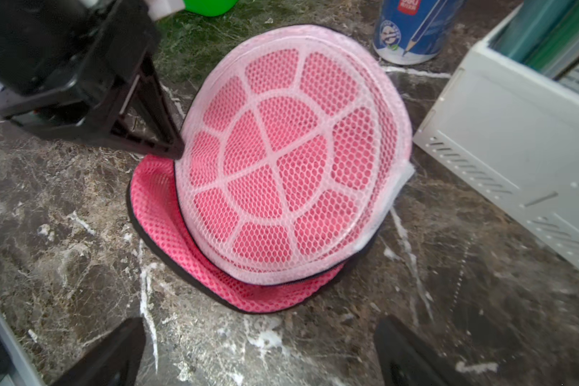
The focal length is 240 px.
Prompt: Is the gripper more to the left than the pencil jar is? (Y/N)
Response: Y

Prompt: I need the approach-axis distance from the fingertips to the pencil jar. Tell me briefly.
Response: 16.4 cm ahead.

